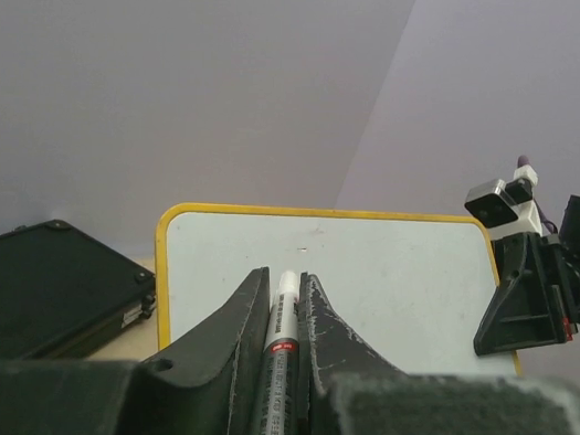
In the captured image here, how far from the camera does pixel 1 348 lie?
0.43 meters

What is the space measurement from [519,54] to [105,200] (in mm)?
751

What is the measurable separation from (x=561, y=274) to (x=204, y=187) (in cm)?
59.2

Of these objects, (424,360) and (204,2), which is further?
(204,2)

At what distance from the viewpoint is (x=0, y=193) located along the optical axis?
0.59 metres

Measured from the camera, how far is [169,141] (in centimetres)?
70.9

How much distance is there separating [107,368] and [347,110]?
3.067 ft

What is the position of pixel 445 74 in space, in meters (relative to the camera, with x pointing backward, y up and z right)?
(-0.846, 0.288, 0.313)

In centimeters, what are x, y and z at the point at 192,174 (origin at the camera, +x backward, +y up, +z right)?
(-76.7, 7.5, -17.1)

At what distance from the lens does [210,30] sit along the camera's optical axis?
25.89 inches

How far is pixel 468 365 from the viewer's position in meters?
0.33

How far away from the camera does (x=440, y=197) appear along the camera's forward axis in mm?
857

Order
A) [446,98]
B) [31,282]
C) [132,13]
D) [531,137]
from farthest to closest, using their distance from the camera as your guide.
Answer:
[446,98]
[531,137]
[132,13]
[31,282]

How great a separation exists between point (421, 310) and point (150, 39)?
1.725 feet

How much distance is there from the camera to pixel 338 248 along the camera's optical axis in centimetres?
30.1

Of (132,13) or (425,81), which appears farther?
(425,81)

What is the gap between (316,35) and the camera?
2.561 feet
